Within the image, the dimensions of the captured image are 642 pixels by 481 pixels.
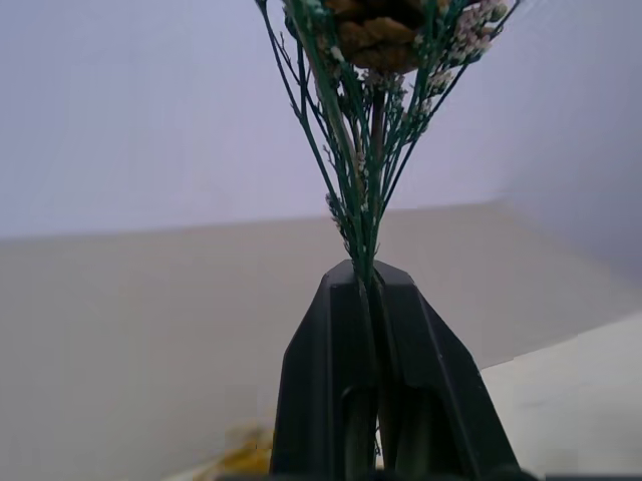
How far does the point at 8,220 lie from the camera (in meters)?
0.515

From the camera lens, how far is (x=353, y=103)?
0.085 m

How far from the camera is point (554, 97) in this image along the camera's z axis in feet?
2.752

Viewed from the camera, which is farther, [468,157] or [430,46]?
[468,157]

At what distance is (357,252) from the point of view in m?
0.086

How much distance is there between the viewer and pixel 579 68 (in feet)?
2.725

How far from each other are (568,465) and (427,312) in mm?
410

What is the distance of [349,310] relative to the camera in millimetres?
73

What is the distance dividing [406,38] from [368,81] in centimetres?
1.1

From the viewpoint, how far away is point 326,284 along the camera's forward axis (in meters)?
0.081

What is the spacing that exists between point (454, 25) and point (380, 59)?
1.7 centimetres

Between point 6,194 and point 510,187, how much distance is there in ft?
3.112

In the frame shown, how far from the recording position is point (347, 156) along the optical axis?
0.086 meters

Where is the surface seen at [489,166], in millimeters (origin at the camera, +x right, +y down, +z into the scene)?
(365, -164, 857)

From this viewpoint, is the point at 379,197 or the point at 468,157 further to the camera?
the point at 468,157

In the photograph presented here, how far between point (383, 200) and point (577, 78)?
0.985 meters

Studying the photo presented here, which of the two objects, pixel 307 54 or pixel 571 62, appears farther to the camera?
pixel 571 62

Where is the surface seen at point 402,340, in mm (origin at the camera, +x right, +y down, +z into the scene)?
(14, 17, 68)

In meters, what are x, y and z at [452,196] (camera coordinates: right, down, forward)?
(0.286, -0.098, 0.859)

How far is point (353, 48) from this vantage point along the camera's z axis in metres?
0.082

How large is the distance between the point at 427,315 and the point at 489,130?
2.743 ft
